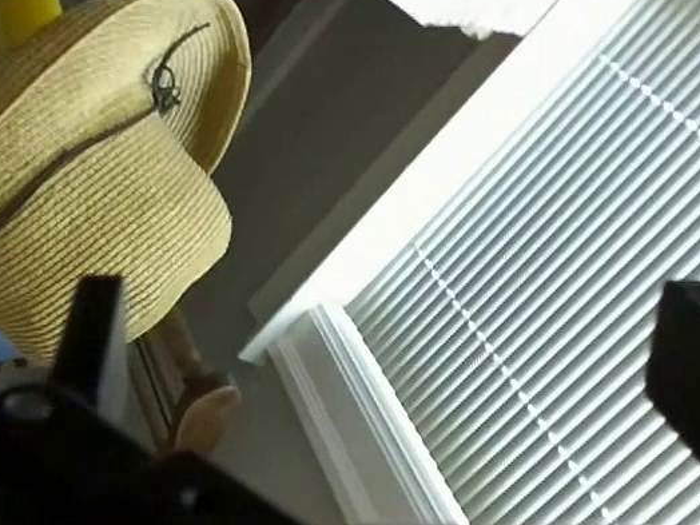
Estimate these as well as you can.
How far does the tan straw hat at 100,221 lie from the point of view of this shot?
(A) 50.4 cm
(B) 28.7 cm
(A) 50.4 cm
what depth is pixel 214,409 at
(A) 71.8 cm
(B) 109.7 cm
(B) 109.7 cm
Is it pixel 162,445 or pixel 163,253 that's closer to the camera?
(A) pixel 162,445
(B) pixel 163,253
(B) pixel 163,253
